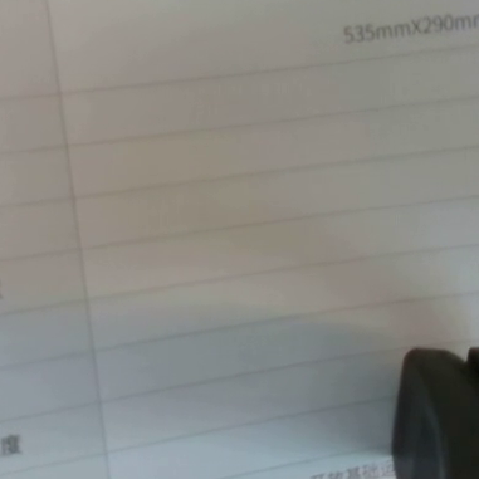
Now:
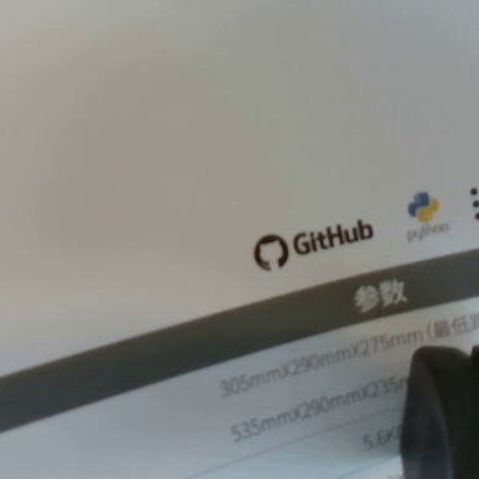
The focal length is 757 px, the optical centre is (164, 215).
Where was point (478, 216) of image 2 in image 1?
out of view
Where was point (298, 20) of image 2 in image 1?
out of view
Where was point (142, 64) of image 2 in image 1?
out of view
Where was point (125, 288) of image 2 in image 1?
out of view
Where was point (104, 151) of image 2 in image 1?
out of view
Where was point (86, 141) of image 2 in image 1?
out of view
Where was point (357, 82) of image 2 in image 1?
out of view
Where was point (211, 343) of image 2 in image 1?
out of view
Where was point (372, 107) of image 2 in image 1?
out of view
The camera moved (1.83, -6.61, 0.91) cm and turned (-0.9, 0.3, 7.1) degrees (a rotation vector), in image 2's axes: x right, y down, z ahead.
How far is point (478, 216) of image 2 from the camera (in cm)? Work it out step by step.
In image 1: out of view, so can't triangulate
Depth by eye ~ 11.5 cm
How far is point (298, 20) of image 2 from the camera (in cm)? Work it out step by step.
In image 1: out of view, so can't triangulate
Depth by eye ~ 11.0 cm
